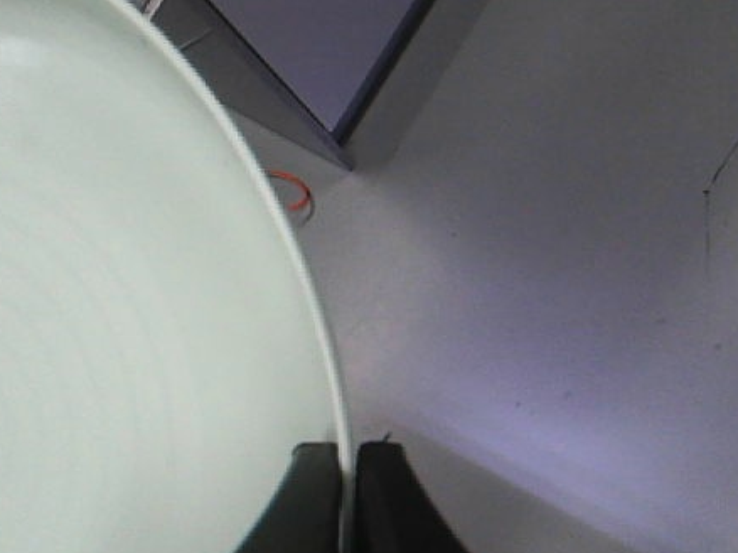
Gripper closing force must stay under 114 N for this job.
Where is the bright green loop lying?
The loop is orange-red, not green, and it lies near the dark-edged object at the top.
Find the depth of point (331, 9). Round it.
around 1.03 metres
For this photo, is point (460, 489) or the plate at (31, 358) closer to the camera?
the plate at (31, 358)
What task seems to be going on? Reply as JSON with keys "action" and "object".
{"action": "holding or moving", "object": "white plate"}
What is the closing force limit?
Under 114 N
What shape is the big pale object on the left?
Round, partly out of view
